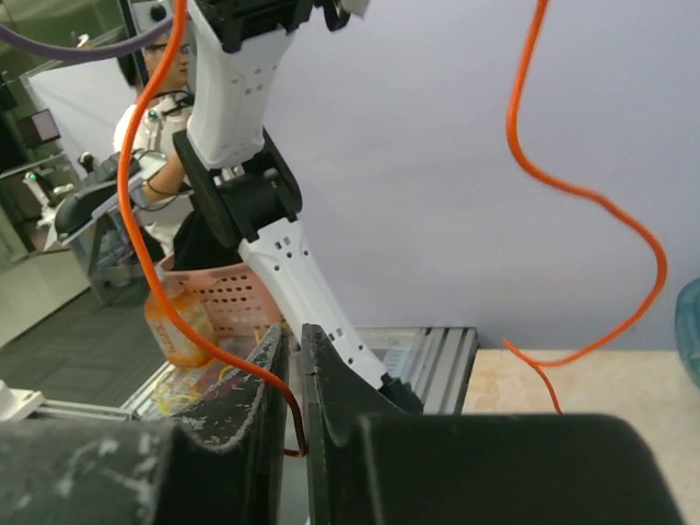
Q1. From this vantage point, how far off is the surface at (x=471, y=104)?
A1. about 0.612 m

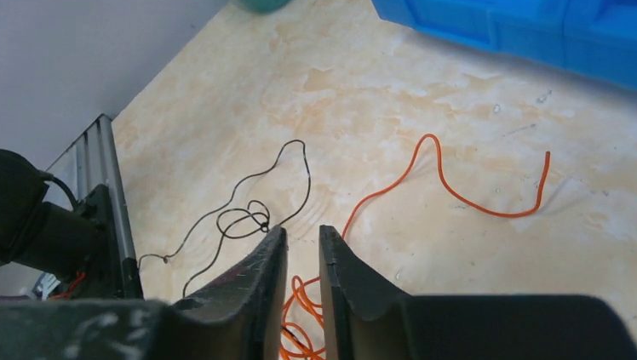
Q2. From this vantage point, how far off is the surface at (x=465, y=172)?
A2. about 0.217 m

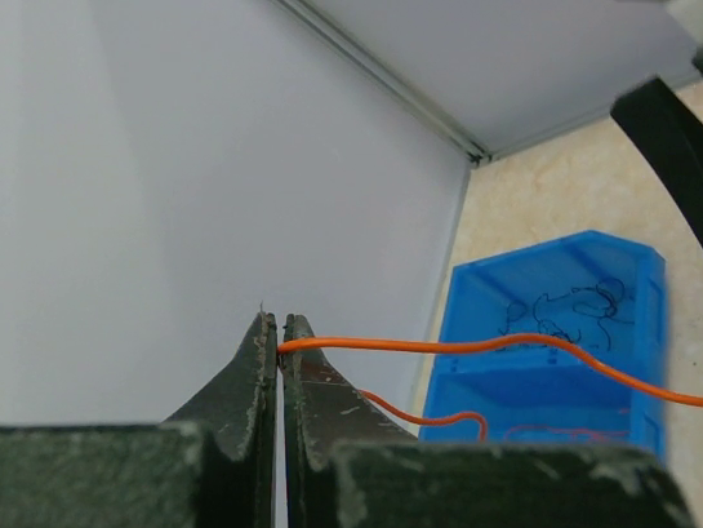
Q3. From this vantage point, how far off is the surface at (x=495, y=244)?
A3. about 0.945 m

